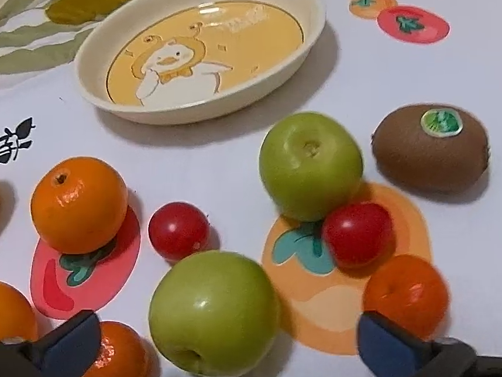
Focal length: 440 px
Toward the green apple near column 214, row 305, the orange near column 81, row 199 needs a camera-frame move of 7 centimeters right, 4 centimeters down and 6 centimeters back.
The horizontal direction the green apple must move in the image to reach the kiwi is right.
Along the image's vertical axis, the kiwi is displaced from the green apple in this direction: up.
